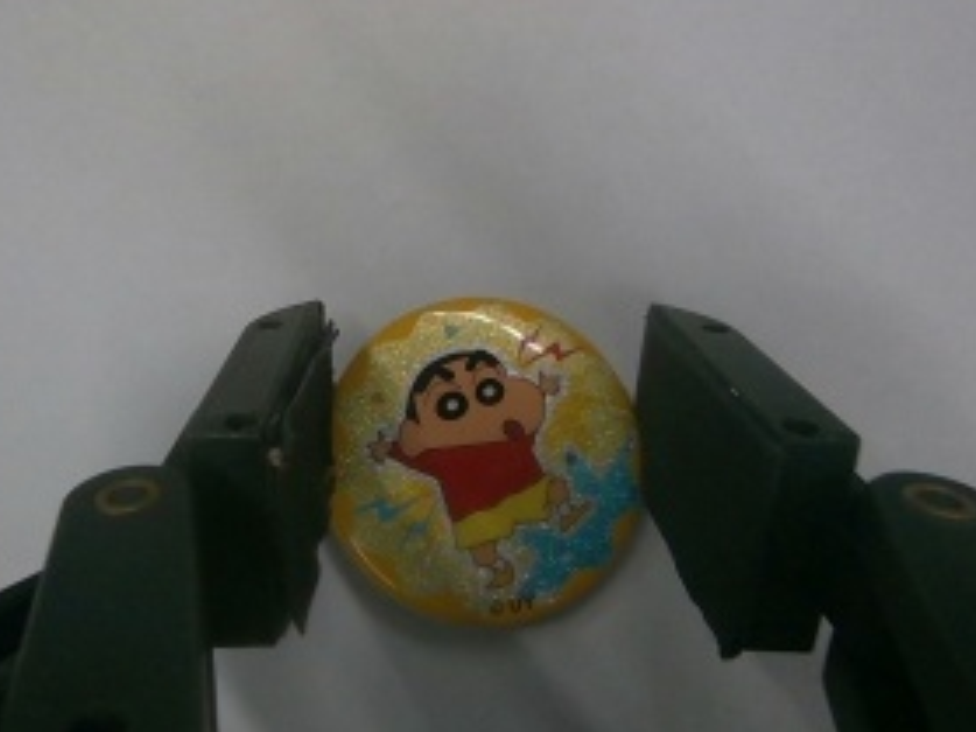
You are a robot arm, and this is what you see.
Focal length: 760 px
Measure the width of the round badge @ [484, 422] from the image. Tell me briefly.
About 3.4 centimetres.
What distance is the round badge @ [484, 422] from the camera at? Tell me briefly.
8.7 centimetres from the camera.
